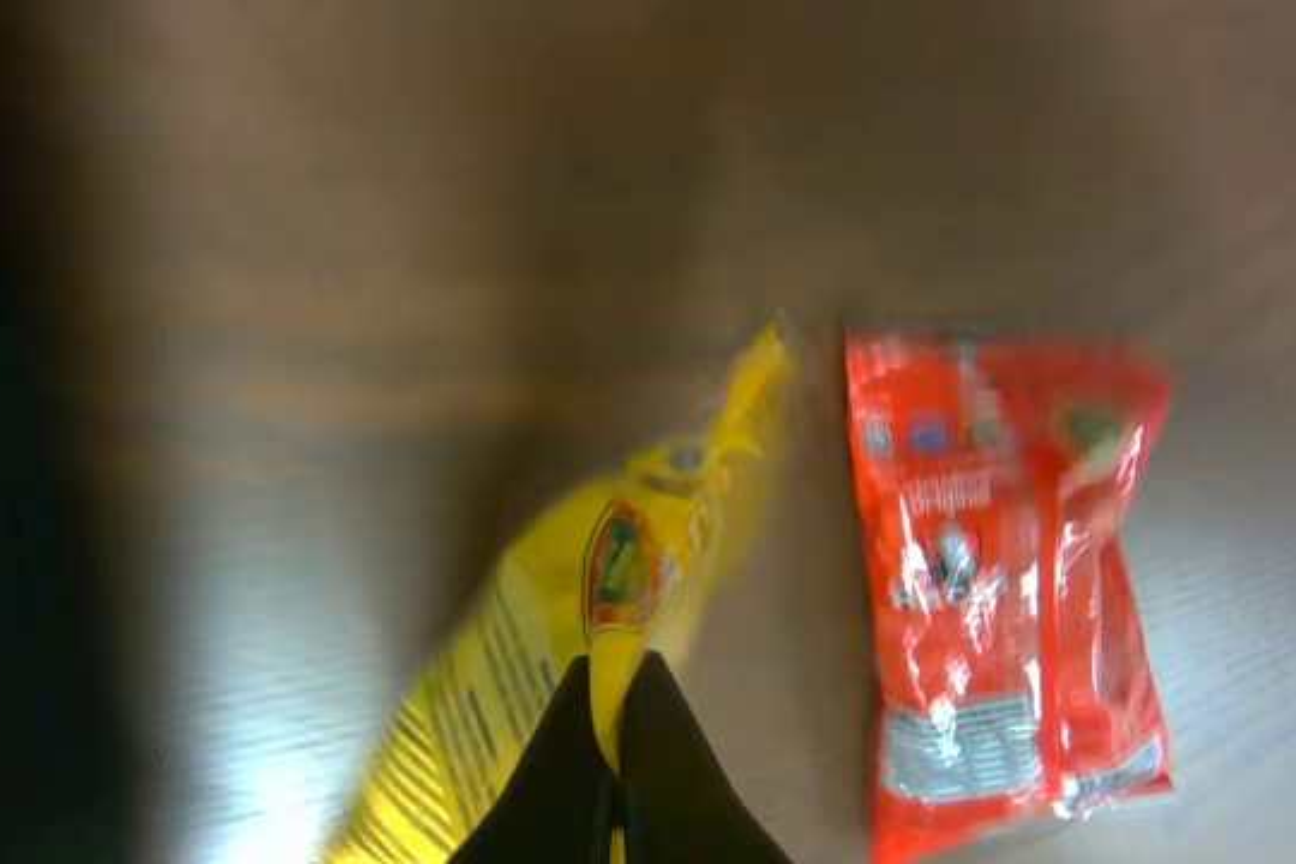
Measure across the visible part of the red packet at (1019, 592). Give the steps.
Physical span ≈ 15.3 cm
Opposite edges: (1005, 345), (1032, 817)
Span in the image = √((1032 - 1005)² + (817 - 345)²) = 473 px
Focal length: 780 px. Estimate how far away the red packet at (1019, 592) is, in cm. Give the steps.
Depth = focal length · physical span / span in the image = 780 · 15.3 / 473 = 25.2 cm
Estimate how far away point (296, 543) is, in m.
0.206
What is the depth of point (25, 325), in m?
0.184
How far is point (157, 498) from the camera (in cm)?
19.6
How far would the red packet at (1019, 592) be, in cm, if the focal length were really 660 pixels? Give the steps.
Depth = focal length · physical span / span in the image = 660 · 15.3 / 473 = 21.3 cm
